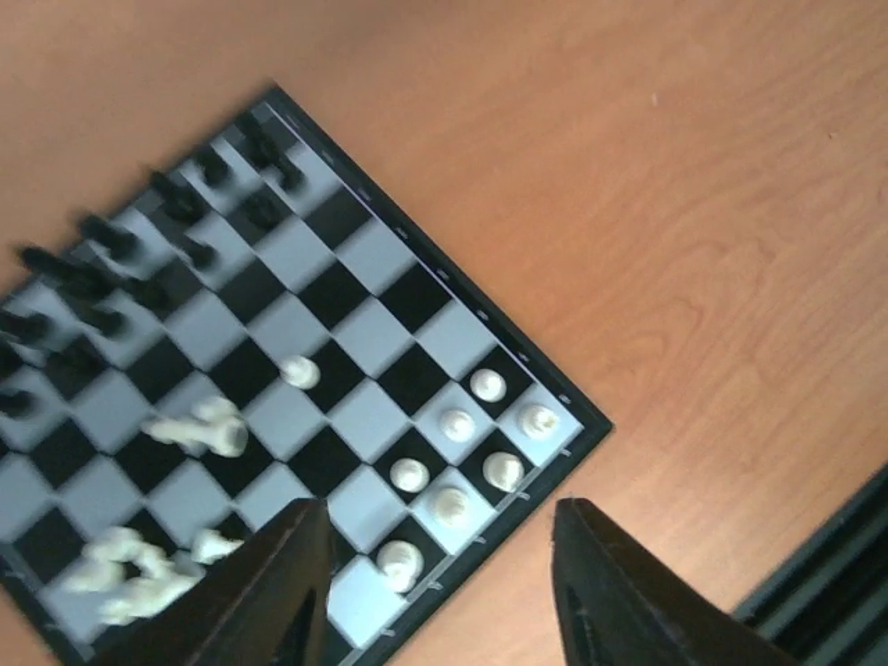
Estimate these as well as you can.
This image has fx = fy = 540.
**Question:** how much further forward from the jaw tips to the cream-white pawn @ x=504, y=471
No need to be exact.
**Answer:** 150mm from the fingertips.

**Question:** my fingertips and the white pawn @ x=408, y=472, less than 97mm apart?
**Answer:** No

**Question:** How far does the hand have to reach forward to get level with the board @ x=337, y=283? No need to be exact.
**Answer:** 212mm along the approach axis.

**Question:** how far left or right do the fingers have to go to be in line with the board @ x=337, y=283
No need to be exact.
**Answer:** I'd say 58mm to the left.

**Question:** lateral offset of the cream-white pawn @ x=504, y=471 from the gripper fingers? No need to be exact.
**Answer:** Something like 32mm to the right.

